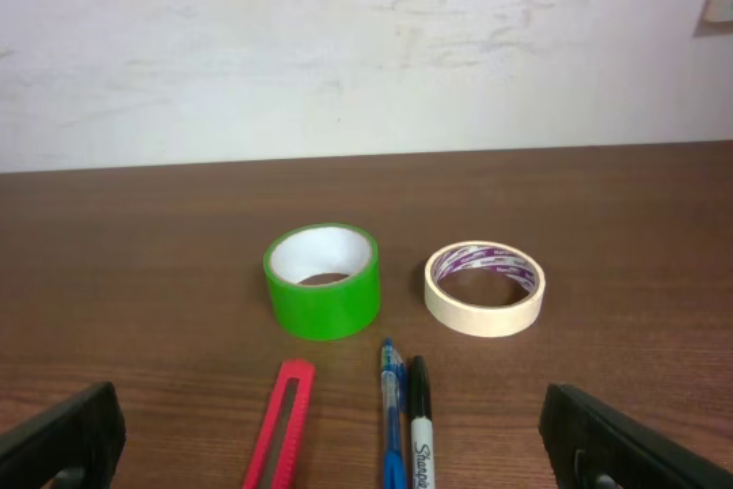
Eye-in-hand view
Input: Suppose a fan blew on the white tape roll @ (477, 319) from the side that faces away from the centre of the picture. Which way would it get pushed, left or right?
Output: left
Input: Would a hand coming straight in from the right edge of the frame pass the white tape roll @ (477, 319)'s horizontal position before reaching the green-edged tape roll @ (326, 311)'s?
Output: yes
